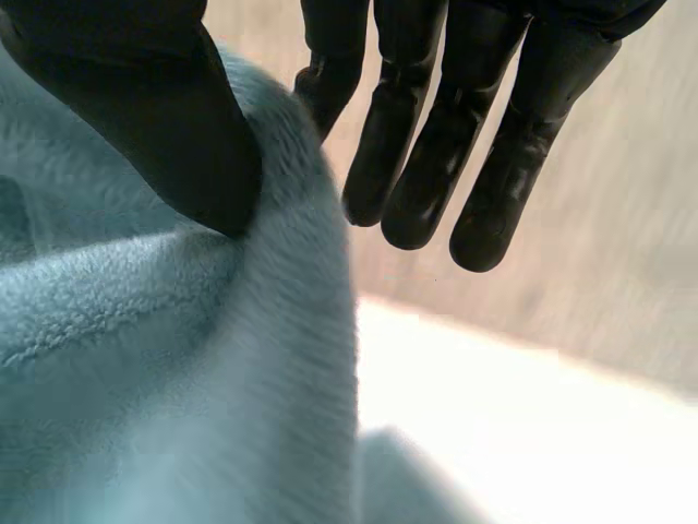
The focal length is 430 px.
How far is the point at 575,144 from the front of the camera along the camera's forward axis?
1.671 feet

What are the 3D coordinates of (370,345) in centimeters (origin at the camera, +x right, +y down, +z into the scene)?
(2.9, 10.2, 50.4)

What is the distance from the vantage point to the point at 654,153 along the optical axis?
47.5cm

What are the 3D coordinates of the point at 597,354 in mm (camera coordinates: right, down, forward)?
(320, 121, 541)

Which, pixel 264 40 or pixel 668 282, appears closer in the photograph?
pixel 668 282

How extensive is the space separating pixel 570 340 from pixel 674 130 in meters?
0.269

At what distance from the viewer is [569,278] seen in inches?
21.26

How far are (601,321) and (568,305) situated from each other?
4.1cm

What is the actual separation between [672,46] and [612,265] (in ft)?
0.798

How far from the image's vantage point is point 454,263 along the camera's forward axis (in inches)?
23.84

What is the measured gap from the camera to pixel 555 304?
1.815 feet

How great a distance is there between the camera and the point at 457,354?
509 mm

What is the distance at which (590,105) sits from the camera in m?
0.495

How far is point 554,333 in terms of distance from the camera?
560mm

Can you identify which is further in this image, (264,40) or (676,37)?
(264,40)

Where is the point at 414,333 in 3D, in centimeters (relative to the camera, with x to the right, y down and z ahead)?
(8.9, 9.5, 54.8)

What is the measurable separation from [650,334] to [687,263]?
93mm

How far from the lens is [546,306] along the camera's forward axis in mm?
558

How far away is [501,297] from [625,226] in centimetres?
17.0
